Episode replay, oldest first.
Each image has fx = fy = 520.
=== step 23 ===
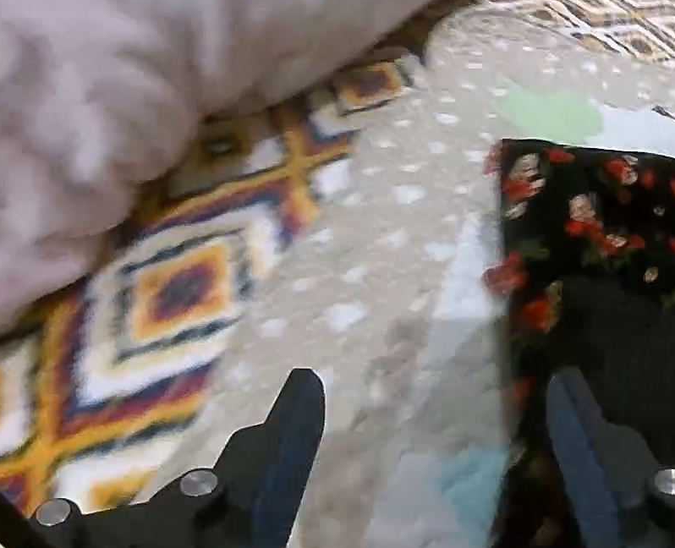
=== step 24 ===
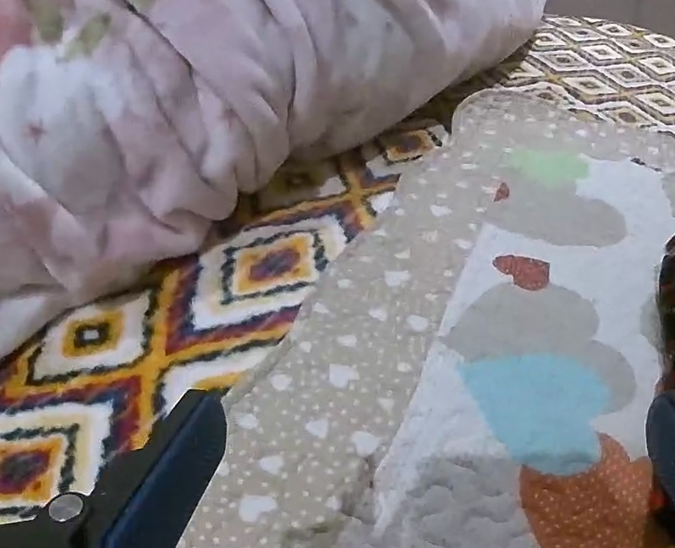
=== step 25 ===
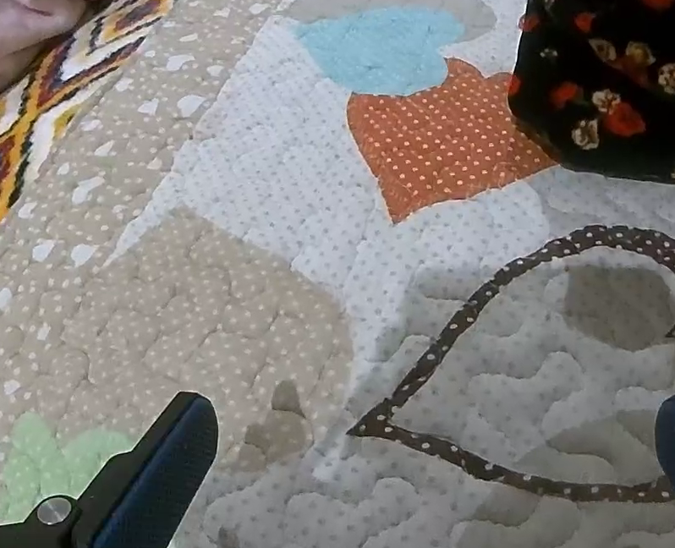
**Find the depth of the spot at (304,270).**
18.8 centimetres

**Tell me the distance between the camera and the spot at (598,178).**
19.0 centimetres

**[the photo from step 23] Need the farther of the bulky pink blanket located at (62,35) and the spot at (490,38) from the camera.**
the spot at (490,38)

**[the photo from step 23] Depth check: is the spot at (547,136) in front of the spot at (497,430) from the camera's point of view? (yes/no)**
no

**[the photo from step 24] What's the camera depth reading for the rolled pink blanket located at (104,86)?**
30.4 centimetres

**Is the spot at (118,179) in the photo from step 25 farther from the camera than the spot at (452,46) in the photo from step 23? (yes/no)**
no

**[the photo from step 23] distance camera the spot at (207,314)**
27.5 centimetres

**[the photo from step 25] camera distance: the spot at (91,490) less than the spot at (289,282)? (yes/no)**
yes

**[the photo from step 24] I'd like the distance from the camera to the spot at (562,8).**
176.9 centimetres

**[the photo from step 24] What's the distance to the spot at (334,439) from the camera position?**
27.1 centimetres

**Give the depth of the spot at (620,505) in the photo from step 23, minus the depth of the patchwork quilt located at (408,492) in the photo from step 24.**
-18.0 centimetres

